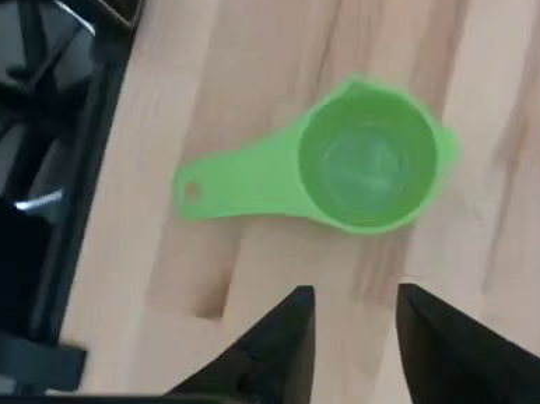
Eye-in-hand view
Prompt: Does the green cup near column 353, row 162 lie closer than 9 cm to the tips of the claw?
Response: No

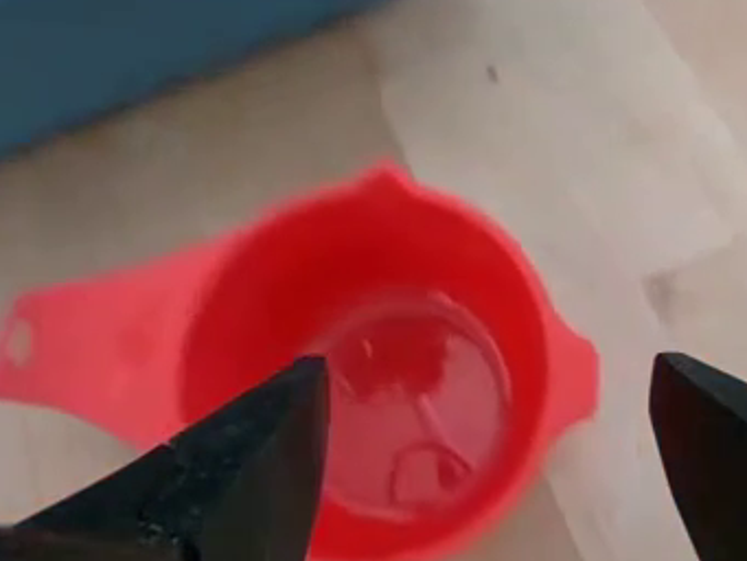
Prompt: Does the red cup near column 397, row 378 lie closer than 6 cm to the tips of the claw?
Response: No

